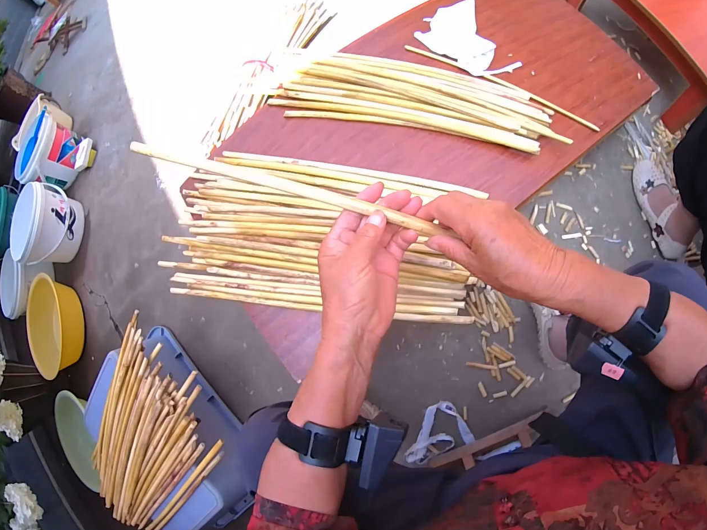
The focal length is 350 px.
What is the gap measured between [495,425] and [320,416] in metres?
0.535

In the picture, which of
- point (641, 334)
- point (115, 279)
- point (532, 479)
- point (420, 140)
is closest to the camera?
point (641, 334)

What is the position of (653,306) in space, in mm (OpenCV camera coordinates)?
(234, 29, 199)

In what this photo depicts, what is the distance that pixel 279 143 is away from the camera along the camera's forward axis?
0.590 metres

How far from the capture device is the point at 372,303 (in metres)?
0.277

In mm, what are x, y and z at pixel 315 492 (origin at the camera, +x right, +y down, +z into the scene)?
(-39, 184, 243)

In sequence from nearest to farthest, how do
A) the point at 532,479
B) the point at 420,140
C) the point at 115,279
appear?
the point at 532,479
the point at 420,140
the point at 115,279

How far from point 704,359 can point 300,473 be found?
0.360 m

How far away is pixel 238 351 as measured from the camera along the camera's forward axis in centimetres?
80.0

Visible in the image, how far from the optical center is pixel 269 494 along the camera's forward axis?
0.251 metres

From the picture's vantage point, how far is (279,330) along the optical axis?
1.792ft

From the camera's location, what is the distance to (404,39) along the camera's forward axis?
556mm

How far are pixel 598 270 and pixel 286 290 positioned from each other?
438 millimetres

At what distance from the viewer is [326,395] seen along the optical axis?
0.872 feet

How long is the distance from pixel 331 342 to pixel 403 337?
45.7 cm

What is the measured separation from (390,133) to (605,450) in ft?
1.819

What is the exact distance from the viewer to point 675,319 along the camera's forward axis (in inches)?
7.32

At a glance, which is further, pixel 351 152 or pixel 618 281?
pixel 351 152

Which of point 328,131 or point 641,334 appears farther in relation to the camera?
point 328,131

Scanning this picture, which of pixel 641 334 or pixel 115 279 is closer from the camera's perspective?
pixel 641 334

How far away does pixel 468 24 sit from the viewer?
1.726 feet

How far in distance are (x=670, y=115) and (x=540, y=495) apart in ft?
3.082

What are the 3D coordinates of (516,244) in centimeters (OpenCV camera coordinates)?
(12.1, -1.7, 24.0)
